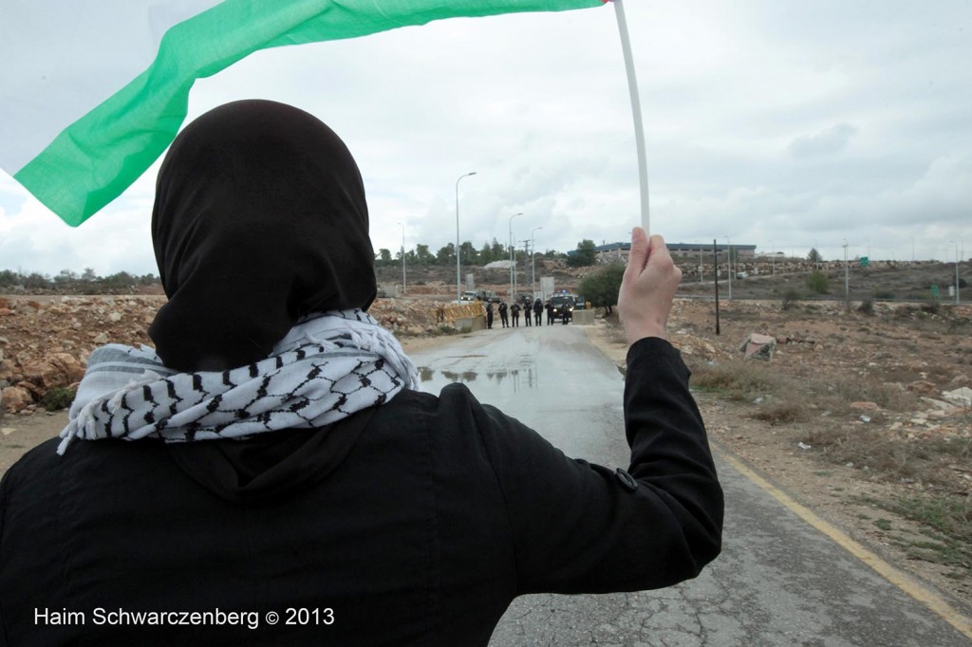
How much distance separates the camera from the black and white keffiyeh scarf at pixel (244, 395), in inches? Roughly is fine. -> 45 in.
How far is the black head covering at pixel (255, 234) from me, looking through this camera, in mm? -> 1150 mm.
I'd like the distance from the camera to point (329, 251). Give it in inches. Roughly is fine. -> 46 in.
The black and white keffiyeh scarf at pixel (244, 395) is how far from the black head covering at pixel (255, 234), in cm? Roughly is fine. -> 17 cm.
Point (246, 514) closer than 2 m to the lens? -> Yep.
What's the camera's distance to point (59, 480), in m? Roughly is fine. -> 1.15 m.
